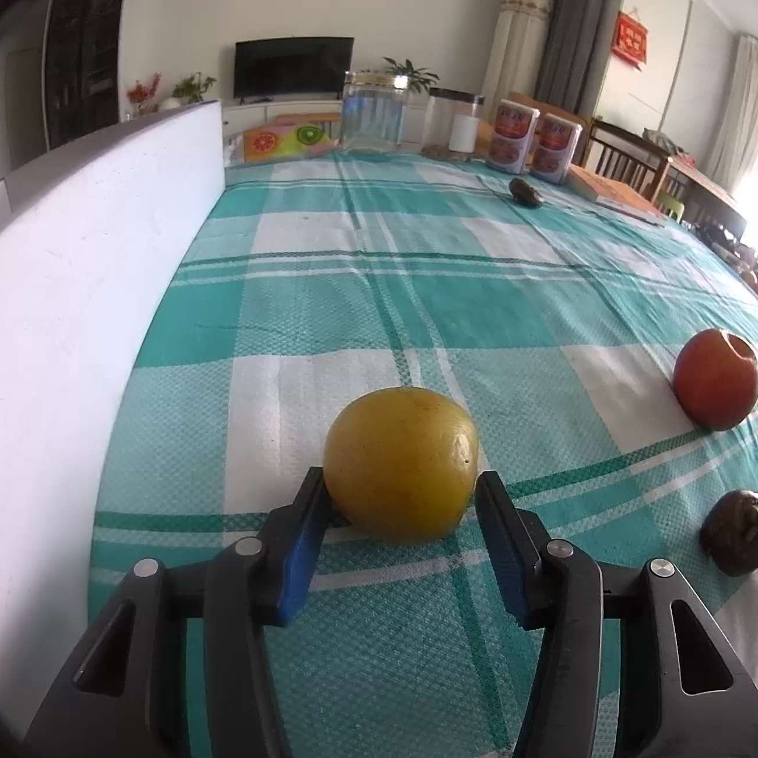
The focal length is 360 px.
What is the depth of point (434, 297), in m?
0.21
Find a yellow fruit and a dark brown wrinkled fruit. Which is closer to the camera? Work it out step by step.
Yellow fruit: at (400, 451), depth ≈ 9.0 cm
Dark brown wrinkled fruit: at (523, 193), depth ≈ 35.9 cm
Compare the depths: 9.0 < 35.9
Closer to the camera: yellow fruit
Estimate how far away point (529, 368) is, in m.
0.18
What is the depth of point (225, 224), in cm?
24.6
